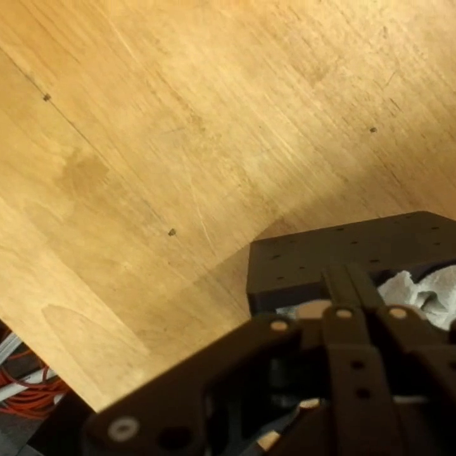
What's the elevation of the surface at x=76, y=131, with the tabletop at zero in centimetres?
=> about 0.0 cm
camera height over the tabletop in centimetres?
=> about 35.2 cm
